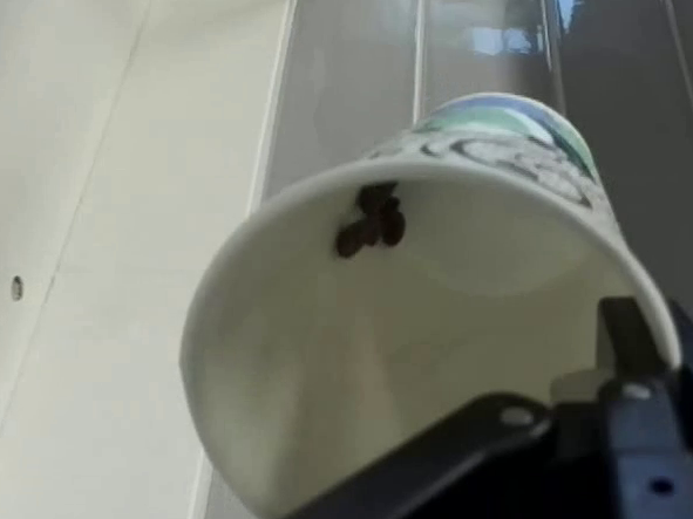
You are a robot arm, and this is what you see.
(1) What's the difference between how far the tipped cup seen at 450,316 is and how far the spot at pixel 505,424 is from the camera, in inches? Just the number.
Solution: 4
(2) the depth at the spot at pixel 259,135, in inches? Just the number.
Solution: 24
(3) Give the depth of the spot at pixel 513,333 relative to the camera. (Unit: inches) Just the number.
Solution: 9
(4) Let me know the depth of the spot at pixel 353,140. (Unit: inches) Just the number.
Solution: 24
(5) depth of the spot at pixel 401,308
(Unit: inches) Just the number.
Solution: 9
